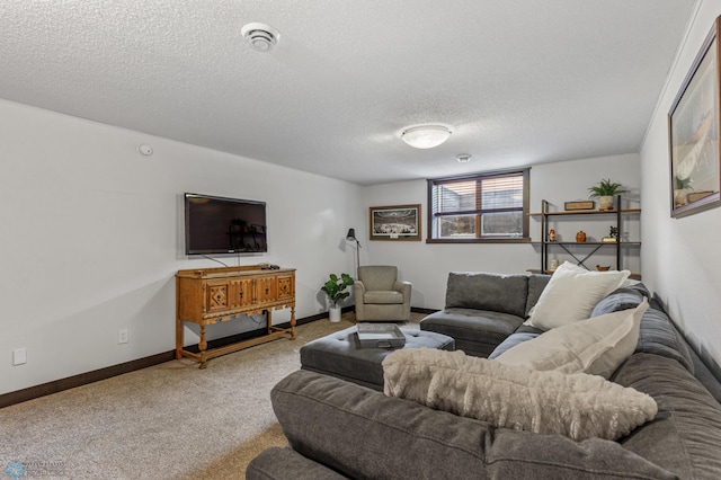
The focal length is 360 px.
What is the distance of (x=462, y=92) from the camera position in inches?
100

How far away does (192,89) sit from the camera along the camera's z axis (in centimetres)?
248

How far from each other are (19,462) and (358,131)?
321 centimetres

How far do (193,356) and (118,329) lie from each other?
69 cm

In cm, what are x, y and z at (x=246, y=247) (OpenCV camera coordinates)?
(-134, 9, 422)

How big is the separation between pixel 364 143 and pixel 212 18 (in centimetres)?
220

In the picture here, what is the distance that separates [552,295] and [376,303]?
2699 millimetres

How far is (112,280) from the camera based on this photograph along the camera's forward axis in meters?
3.22

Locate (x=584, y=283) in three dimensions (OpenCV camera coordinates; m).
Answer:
(1.59, 0.31, 2.55)

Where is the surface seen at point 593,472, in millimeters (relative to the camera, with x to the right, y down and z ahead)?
(338, 338, 523)

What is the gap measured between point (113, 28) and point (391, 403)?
2160 millimetres

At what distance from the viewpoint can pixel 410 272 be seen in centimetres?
600

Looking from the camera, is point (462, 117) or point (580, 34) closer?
point (580, 34)

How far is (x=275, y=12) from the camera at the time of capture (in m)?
1.67

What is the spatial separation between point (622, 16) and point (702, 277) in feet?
4.12

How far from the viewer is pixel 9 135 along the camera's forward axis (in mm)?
2668

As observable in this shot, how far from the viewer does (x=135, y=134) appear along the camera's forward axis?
339cm

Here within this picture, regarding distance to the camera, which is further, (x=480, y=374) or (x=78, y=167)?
(x=78, y=167)

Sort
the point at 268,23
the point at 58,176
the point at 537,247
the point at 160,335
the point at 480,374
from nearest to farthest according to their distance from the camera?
the point at 480,374, the point at 268,23, the point at 58,176, the point at 160,335, the point at 537,247

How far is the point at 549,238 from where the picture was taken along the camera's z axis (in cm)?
466

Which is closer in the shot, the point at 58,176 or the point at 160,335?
the point at 58,176

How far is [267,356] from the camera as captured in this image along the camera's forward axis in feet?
12.1

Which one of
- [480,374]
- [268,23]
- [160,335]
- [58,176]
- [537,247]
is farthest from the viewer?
[537,247]
